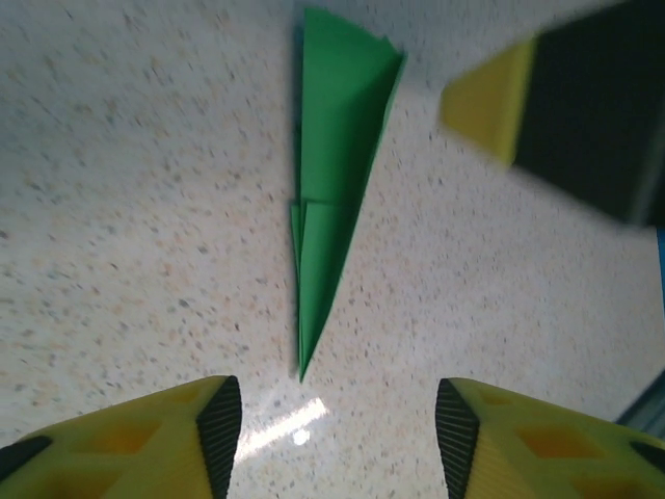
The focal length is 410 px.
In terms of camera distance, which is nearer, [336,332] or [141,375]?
[141,375]

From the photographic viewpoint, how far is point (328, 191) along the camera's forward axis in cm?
22.7

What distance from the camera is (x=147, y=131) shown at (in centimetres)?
18.0

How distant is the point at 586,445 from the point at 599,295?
432 millimetres

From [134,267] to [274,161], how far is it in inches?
3.43

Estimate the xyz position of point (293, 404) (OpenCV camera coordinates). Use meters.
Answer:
(-0.021, 0.085, 0.220)

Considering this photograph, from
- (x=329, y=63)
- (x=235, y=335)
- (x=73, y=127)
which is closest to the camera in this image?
(x=73, y=127)

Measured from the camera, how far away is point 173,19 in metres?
0.186

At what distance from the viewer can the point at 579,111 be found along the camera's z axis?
0.100 m

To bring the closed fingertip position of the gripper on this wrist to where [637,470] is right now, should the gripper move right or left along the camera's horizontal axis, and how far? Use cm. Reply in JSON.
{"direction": "right", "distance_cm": 4.0}

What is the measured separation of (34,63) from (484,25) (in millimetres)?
304

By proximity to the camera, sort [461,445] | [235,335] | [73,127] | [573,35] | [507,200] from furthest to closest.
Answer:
[507,200]
[235,335]
[73,127]
[573,35]
[461,445]

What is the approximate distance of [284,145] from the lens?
21.8 cm

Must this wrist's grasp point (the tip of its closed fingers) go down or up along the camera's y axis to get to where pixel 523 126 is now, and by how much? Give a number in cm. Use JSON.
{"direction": "up", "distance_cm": 6.7}

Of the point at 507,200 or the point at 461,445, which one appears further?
the point at 507,200

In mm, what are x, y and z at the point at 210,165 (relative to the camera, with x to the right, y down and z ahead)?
(-59, -40, 196)

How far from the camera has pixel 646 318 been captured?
0.492 metres

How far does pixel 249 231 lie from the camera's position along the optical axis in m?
0.207

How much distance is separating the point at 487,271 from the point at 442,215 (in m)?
0.067

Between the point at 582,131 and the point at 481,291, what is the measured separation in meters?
0.226

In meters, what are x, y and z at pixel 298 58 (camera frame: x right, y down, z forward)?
(-0.019, -0.105, 0.223)

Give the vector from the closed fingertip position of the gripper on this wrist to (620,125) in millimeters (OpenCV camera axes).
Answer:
(68, -64, 3)

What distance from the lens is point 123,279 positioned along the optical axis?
17.4 centimetres

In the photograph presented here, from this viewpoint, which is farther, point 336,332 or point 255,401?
point 336,332

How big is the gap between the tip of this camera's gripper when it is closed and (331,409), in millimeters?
152

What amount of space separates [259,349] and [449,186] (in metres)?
0.176

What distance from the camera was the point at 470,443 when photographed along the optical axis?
0.237 ft
